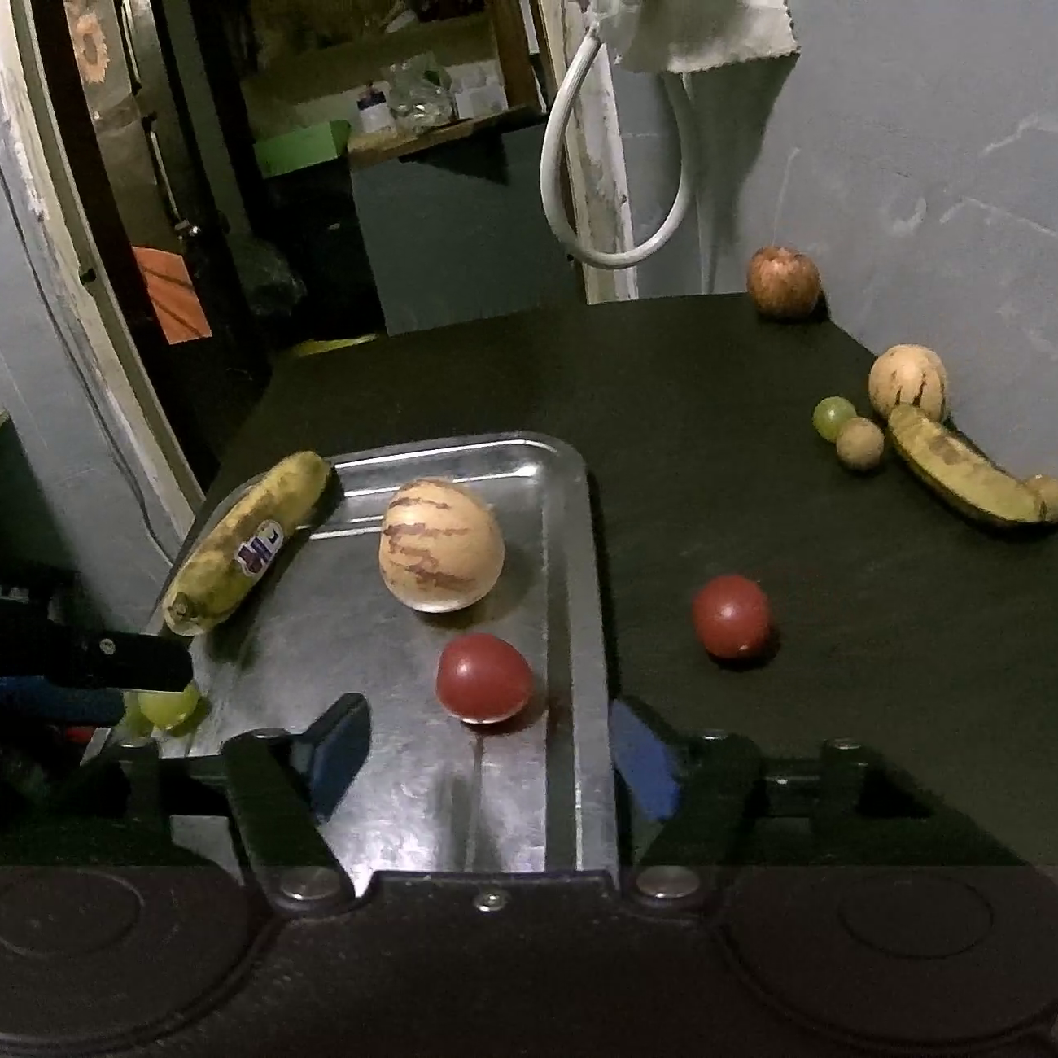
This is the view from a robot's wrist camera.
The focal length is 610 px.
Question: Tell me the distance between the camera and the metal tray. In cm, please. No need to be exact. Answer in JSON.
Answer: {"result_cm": 19}

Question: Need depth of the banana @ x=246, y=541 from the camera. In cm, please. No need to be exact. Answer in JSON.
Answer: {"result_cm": 27}

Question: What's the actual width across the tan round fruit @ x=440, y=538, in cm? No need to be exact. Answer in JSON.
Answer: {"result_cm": 5}

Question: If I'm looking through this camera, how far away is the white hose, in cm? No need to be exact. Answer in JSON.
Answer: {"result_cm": 50}

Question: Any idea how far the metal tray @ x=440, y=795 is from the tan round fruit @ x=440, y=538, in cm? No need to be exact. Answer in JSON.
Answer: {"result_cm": 9}

